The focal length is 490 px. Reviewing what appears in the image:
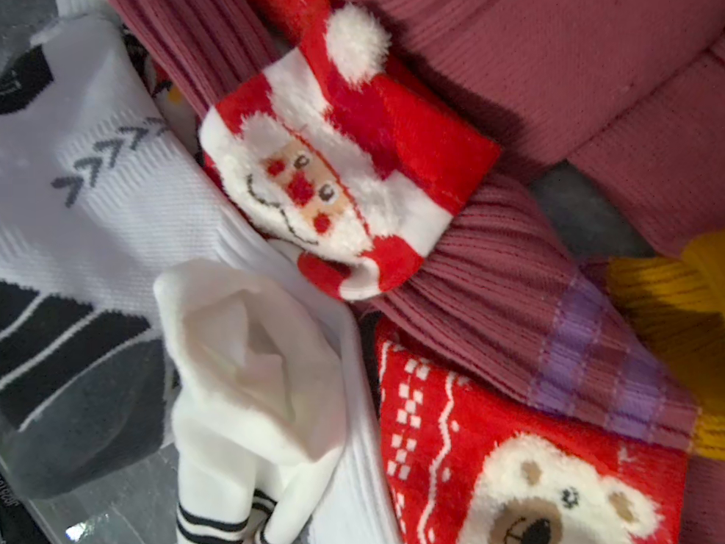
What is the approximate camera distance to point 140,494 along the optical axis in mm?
311

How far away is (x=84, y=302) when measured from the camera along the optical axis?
0.179 meters

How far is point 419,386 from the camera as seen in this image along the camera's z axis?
14.6 cm

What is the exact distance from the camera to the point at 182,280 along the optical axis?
0.506 feet

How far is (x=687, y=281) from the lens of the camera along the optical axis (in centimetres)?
10.8

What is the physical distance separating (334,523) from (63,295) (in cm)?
11.1

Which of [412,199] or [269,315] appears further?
[269,315]

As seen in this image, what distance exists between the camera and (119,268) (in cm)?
18.3

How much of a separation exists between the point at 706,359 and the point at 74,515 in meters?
0.387

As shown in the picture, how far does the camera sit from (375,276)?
5.93 inches

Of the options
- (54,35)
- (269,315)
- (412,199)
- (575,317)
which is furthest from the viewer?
(54,35)

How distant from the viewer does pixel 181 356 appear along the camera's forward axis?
5.95 inches

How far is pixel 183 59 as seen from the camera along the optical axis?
0.173 m

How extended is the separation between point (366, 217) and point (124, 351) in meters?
0.088

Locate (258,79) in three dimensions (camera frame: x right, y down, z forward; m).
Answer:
(-0.029, -0.055, 0.169)

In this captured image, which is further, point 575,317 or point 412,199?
point 412,199

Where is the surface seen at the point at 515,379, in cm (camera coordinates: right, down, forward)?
(3.9, 2.5, 11.9)

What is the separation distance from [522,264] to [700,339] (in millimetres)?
52

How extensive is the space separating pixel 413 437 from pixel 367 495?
0.092 feet

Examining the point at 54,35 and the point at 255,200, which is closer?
the point at 255,200

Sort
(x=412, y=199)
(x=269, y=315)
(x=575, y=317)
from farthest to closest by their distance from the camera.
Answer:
(x=269, y=315)
(x=412, y=199)
(x=575, y=317)

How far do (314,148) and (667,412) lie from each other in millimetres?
123

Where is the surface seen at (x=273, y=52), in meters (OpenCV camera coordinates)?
(-0.027, -0.070, 0.186)
